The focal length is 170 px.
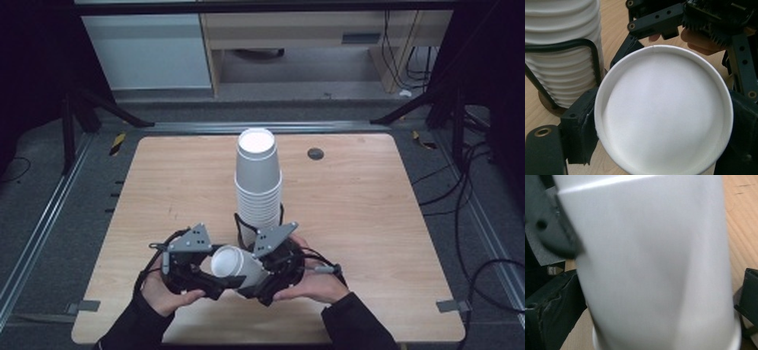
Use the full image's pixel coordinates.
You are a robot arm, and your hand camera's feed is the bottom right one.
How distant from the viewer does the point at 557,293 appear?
6.8cm

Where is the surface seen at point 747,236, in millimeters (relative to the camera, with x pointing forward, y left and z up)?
(243, -154, 38)

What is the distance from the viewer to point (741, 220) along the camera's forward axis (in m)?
0.261

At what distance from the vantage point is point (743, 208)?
274 mm

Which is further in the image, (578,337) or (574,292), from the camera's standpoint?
(578,337)

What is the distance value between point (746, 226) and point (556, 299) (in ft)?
0.906

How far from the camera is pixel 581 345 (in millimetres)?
177

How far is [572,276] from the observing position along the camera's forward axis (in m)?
0.081

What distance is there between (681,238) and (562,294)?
0.170 ft

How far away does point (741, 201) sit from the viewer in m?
0.284

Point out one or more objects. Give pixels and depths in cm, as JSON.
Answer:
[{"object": "cup wall", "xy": [653, 267], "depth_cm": 6.3}]

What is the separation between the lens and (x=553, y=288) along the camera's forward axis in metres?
0.070

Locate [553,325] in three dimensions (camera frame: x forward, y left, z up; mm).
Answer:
(65, 33, -24)

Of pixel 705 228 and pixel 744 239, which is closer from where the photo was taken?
pixel 705 228

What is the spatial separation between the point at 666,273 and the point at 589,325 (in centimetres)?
15.5

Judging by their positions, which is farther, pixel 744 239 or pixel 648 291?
pixel 744 239

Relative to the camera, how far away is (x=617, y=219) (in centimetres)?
5.9
